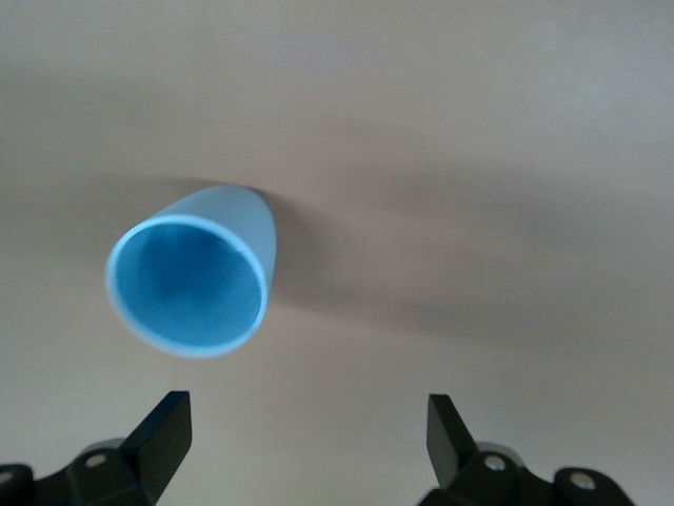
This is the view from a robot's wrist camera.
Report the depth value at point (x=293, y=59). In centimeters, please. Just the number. 24.9
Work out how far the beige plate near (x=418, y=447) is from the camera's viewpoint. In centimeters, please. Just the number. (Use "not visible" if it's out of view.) not visible
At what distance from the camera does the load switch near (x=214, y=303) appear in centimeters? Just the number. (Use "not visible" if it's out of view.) not visible
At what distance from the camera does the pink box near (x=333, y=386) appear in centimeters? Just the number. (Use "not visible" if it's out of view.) not visible
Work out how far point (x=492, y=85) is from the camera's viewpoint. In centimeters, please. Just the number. 25.5
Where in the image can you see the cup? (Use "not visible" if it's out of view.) (x=195, y=276)
